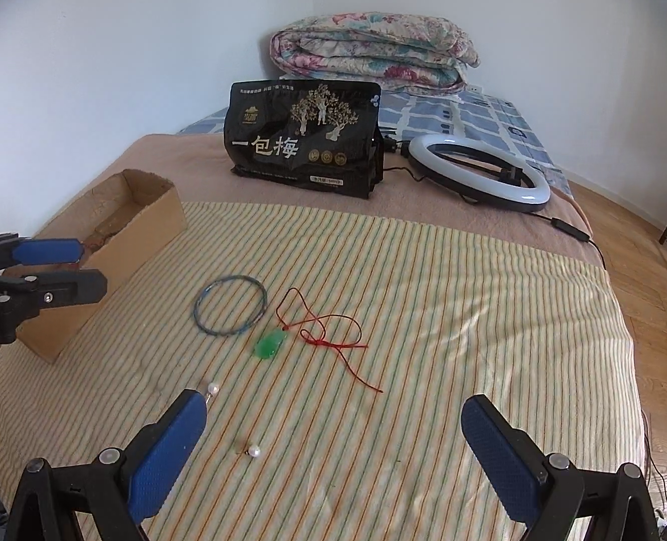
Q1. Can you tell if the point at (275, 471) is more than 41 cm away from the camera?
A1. No

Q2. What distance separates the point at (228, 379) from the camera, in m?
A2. 0.220 m

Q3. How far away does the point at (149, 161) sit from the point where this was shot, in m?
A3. 0.553 m

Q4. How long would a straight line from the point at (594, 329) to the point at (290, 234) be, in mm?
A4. 357 mm

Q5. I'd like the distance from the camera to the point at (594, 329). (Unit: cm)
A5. 23.6 cm

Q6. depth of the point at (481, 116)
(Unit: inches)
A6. 33.6 in

